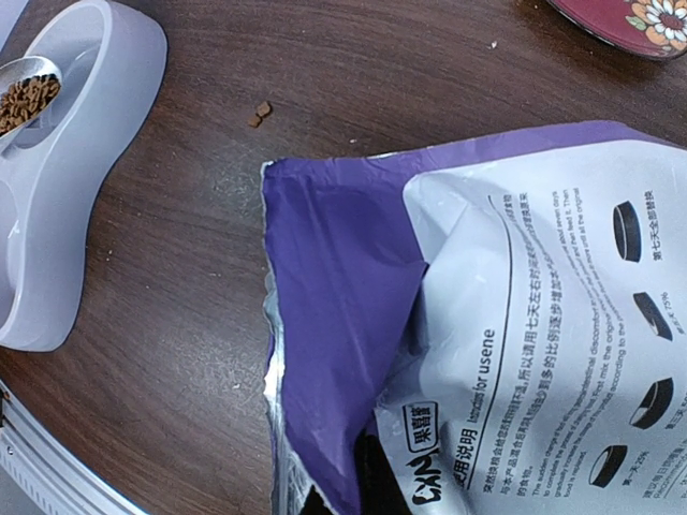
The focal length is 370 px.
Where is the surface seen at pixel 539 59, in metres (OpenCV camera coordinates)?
(0.122, -0.125, 0.187)

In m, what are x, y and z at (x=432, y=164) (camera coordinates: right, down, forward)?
(0.028, -0.030, 0.117)

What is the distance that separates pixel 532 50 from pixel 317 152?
0.15 m

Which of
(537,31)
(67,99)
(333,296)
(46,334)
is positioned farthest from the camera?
(67,99)

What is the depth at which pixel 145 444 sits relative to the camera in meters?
0.21

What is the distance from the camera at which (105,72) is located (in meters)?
0.18

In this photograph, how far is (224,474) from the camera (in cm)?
20.4

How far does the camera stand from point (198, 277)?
8.33 inches

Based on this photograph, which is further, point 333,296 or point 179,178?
point 179,178

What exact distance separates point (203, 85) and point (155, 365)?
0.19 metres

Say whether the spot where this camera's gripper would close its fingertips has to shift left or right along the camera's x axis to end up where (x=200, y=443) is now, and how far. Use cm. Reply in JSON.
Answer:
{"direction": "left", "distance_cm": 10.1}

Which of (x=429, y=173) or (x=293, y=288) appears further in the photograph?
(x=429, y=173)

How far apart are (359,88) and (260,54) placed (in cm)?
7.5

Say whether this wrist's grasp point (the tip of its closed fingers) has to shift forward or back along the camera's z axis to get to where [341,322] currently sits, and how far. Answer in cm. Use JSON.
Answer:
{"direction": "back", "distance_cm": 1.8}

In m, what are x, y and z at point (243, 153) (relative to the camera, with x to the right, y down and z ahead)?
(-0.065, -0.062, 0.211)

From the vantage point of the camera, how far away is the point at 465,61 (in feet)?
0.64

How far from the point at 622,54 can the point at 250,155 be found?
26.6 cm

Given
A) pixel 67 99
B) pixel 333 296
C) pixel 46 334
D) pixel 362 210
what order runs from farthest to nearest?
pixel 67 99
pixel 46 334
pixel 362 210
pixel 333 296

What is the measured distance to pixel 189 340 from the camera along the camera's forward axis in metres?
0.21

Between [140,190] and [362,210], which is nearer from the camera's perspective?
[362,210]

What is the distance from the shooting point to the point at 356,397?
0.07m

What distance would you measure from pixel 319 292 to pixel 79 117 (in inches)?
8.73

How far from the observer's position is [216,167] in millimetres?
213

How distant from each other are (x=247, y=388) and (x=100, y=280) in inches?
5.42

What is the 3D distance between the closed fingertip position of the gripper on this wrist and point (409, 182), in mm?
83

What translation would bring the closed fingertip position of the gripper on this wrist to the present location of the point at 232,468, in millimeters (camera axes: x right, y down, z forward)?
(-78, 86, 111)

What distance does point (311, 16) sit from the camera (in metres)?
0.21
